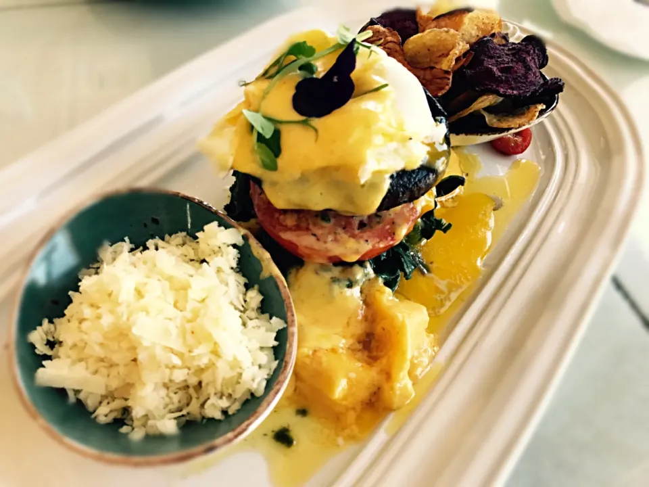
In the actual world, the sliced tomato seen at x=334, y=230 is how far from the shredded white cheese pile seen at x=162, y=334 (m)? Just the number. 0.09
Is the crispy vegetable chip seen at x=504, y=68 or is the shredded white cheese pile the farther one from the camera? crispy vegetable chip
What is the depth value of the teal ceramic bowl (m)? Just the number. 0.33
the depth at the sliced tomato seen at x=334, y=230 (m)? Just the number. 0.36
How far is the point at x=310, y=16 from me, looking through this camera (m)? Just the number. 0.54
